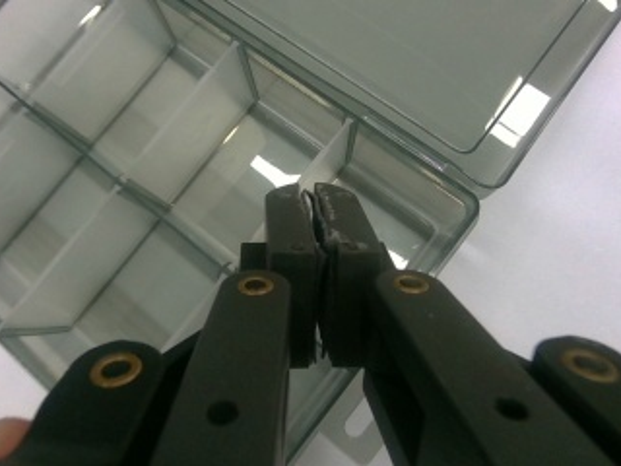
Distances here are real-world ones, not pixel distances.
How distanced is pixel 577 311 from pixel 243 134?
0.485ft

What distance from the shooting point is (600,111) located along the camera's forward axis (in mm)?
178

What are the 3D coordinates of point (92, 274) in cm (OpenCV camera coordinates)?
(-8.4, 1.6, 15.6)

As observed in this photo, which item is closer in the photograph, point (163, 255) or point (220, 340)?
point (220, 340)

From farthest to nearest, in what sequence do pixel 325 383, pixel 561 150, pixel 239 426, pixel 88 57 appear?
pixel 561 150 > pixel 88 57 > pixel 325 383 > pixel 239 426

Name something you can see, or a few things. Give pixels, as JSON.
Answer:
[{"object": "divider", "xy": [330, 162]}]

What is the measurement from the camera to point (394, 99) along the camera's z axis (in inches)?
7.12

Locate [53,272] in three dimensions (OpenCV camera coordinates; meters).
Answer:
(-0.086, 0.013, 0.134)

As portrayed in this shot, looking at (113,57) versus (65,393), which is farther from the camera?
(113,57)

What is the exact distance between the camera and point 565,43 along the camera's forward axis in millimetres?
181

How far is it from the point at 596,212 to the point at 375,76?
4.02 inches

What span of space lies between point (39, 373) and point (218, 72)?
11.7 centimetres

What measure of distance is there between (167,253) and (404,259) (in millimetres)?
97

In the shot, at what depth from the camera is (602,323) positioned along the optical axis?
0.16 m

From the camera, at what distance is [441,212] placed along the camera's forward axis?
0.565ft

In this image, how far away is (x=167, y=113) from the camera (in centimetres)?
18.4

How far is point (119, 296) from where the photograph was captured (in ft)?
0.56

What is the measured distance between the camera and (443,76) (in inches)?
7.13
